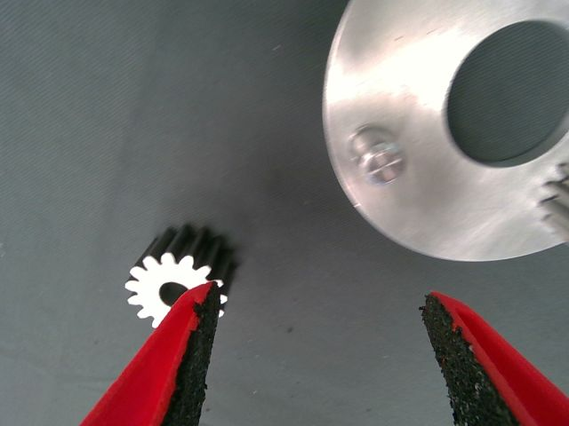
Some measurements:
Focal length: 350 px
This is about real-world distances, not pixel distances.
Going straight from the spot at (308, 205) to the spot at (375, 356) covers 9.6 cm.
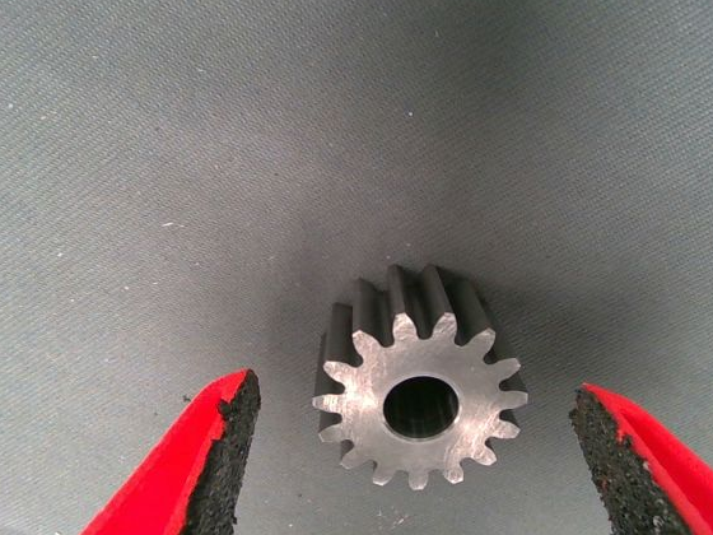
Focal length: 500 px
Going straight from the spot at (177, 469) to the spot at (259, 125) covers 6.3 cm.
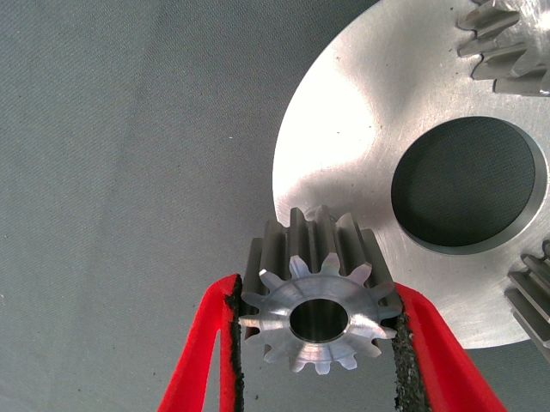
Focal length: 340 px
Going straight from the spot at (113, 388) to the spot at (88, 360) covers 2.2 cm.
